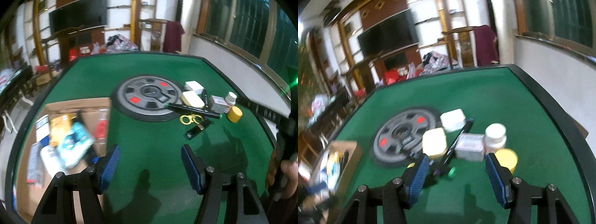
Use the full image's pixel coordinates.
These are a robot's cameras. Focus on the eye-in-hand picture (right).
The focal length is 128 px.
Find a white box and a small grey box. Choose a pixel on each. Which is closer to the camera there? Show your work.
White box: pixel (453, 120), depth ≈ 29.3 cm
Small grey box: pixel (470, 147), depth ≈ 21.2 cm
Comparison: 21.2 < 29.3
Answer: small grey box
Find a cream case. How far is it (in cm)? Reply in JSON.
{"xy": [435, 142], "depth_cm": 25.5}
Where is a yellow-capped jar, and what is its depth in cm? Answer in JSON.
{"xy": [506, 158], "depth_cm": 18.3}
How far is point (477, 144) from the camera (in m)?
0.21
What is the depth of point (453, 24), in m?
1.62
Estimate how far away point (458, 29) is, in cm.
98.7
